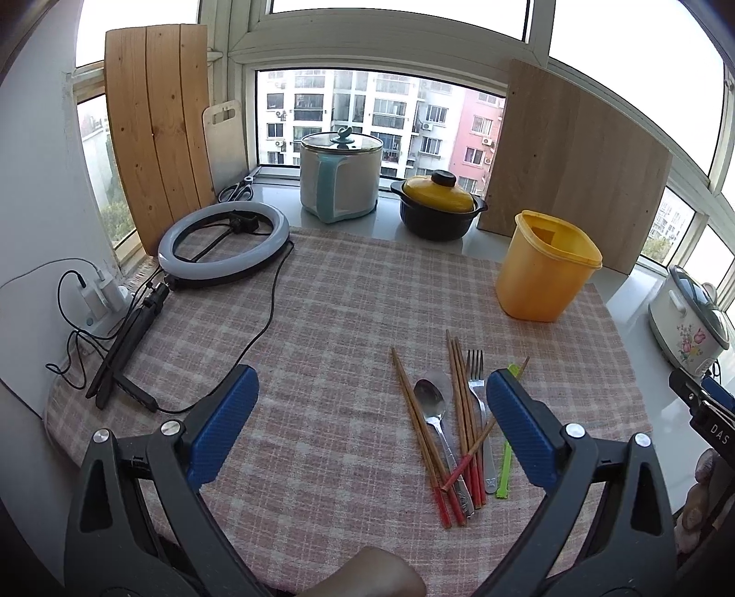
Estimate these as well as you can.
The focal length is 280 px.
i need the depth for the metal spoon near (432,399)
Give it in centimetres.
29.1 cm

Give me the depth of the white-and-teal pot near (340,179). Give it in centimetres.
48.3 cm

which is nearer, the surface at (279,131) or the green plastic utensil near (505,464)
The green plastic utensil near (505,464)

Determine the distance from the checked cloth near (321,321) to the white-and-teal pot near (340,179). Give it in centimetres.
26.7 cm

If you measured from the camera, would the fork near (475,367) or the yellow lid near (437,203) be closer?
The fork

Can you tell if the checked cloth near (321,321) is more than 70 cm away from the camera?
No

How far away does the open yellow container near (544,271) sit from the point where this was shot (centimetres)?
33.1 cm

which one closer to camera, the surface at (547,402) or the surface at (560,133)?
The surface at (547,402)

